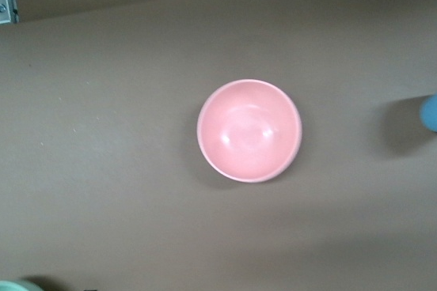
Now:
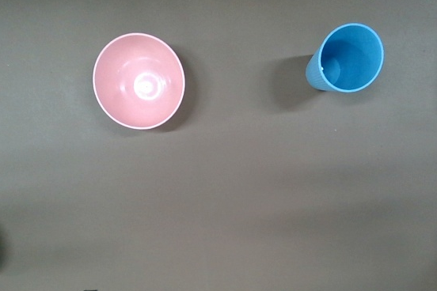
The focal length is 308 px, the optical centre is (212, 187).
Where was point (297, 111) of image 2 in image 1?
[412, 156]
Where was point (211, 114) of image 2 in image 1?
[317, 162]
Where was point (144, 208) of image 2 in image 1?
[241, 270]
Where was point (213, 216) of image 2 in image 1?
[321, 277]
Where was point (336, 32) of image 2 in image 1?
out of view
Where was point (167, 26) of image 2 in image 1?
[268, 73]
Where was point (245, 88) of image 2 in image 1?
[353, 134]
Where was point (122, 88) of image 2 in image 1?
[223, 138]
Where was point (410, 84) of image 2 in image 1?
out of view
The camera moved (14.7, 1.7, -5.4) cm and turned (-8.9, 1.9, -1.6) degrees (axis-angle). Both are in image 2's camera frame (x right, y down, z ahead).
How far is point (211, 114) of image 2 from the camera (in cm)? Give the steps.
In image 1: (317, 162)
Lens distortion: small
Without the rotation = (317, 162) rotated by (8.9, -1.9, 1.6) degrees = (309, 116)
Shift in x = 309 − 211 = 98 px
Pixels from centre = 309 − 212 = 97 px
Depth = (focal length × move right − pixels from centre × move ahead) ÷ shift = (308 × 14.7 − 97 × (-5.4)) ÷ 98 = (4527.6 − (-523.8)) ÷ 98 = 5051.4 ÷ 98 = 51.5 cm
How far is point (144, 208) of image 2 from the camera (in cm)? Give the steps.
In image 1: (241, 270)
Lens distortion: small
Without the rotation = (241, 270) rotated by (8.9, -1.9, 1.6) degrees = (228, 221)
Shift in x = 228 − 144 = 84 px
Pixels from centre = 228 − 212 = 16 px
Depth = (focal length × move right − pixels from centre × move ahead) ÷ shift = (308 × 14.7 − 16 × (-5.4)) ÷ 84 = (4527.6 − (-86.4)) ÷ 84 = 4614 ÷ 84 = 54.9 cm
